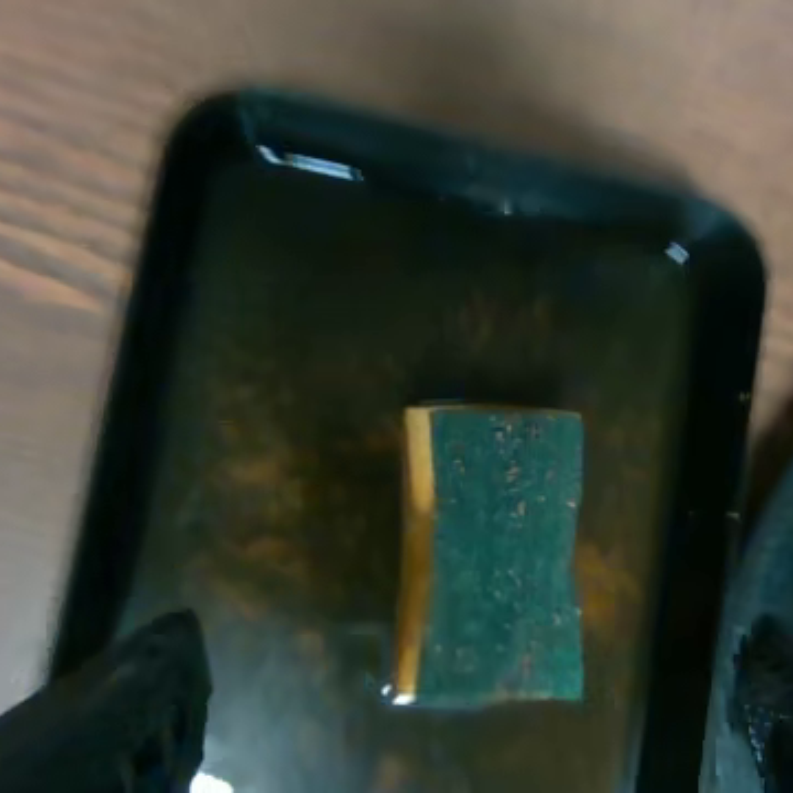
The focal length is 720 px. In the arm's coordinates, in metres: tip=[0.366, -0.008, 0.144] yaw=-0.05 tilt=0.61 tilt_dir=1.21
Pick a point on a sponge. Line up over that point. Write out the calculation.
Sponge: at (492, 549)
Spot straight below the gripper: (378, 551)
Gap right in the picture ≈ 0.032 m
Gap up in the picture ≈ 0.004 m
Picture right, in the arm's axes = (cos(yaw), sin(yaw)) = (cos(-0.05), sin(-0.05)) = (0.999, -0.050)
Picture up, in the arm's axes = (-sin(yaw), cos(yaw)) = (0.050, 0.999)
Move = gap right × picture right + gap up × picture up = 0.032 × (0.999, -0.050) + 0.004 × (0.050, 0.999) = (0.032, 0.002) m
New position = tip + move = (0.366, -0.008) + (0.032, 0.002) = (0.398, -0.006) m
Distance to move = √(0.032² + 0.002²) = 0.032 m
Lined up to begin with (within 0.02 m)? 0.032 ≥ 0.02, so no
